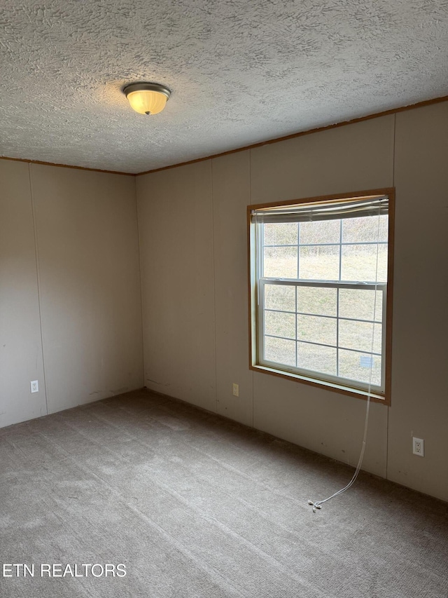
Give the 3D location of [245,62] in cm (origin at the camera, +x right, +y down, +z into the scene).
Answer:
(10, -107, 190)

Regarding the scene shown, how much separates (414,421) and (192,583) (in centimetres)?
165

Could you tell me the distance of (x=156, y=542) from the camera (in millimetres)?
2322

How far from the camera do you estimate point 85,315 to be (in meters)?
4.40

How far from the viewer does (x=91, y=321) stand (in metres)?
4.45

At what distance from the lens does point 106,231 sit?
4.50 meters

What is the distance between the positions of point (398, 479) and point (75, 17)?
10.1 feet

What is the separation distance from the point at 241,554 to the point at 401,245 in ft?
6.68

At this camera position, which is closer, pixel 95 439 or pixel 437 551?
pixel 437 551

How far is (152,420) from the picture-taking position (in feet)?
13.0

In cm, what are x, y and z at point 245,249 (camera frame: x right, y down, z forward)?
(18, -42, 363)

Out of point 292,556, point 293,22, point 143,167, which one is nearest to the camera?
point 293,22

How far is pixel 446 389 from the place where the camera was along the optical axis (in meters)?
2.55

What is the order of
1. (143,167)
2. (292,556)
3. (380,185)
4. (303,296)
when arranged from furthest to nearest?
(143,167), (303,296), (380,185), (292,556)

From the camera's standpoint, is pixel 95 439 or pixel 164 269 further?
pixel 164 269

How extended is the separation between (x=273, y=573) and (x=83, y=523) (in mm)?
1155

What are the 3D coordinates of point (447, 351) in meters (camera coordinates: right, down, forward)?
(1.35, 0.32, 2.53)

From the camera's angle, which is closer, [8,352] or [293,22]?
[293,22]

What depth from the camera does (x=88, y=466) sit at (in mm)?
3154

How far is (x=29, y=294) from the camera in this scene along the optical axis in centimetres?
398

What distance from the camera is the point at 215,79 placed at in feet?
6.84

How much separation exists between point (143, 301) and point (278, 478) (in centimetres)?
261

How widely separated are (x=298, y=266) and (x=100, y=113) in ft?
5.89
